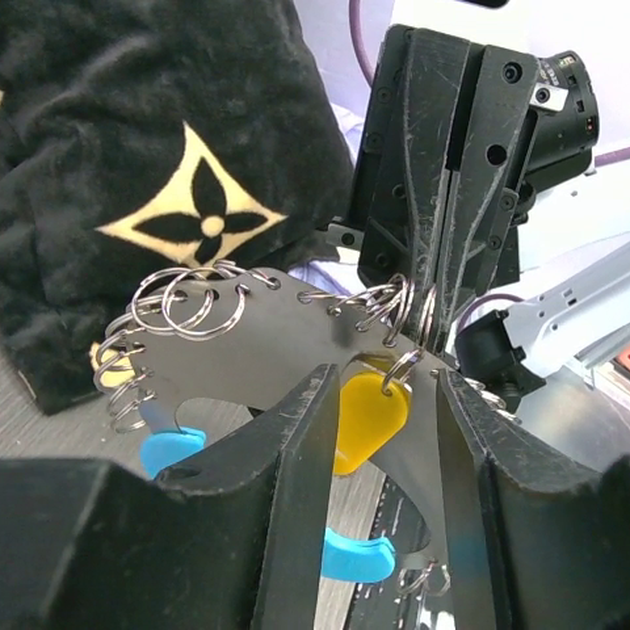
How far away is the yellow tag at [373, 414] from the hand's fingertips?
1.2 centimetres
